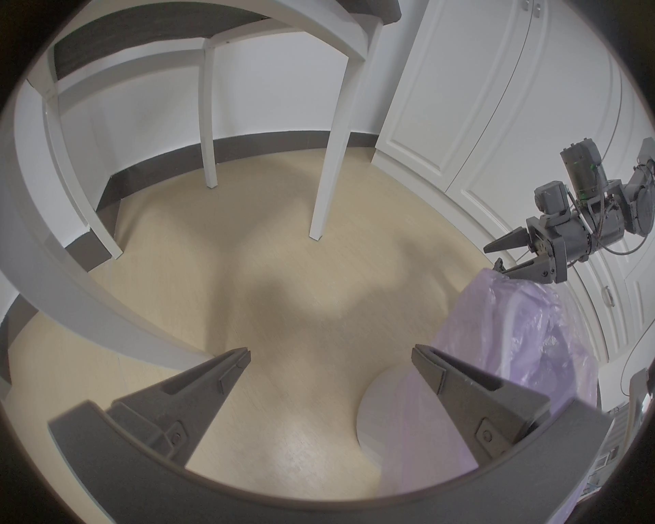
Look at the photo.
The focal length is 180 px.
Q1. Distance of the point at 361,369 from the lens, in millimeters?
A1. The depth is 265mm.

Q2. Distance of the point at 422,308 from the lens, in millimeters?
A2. The depth is 364mm.

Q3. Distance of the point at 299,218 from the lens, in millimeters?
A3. The depth is 447mm.

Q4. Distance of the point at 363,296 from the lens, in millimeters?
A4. The depth is 350mm.

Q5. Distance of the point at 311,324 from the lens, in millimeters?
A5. The depth is 295mm.

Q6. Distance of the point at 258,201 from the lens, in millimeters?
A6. The depth is 453mm.

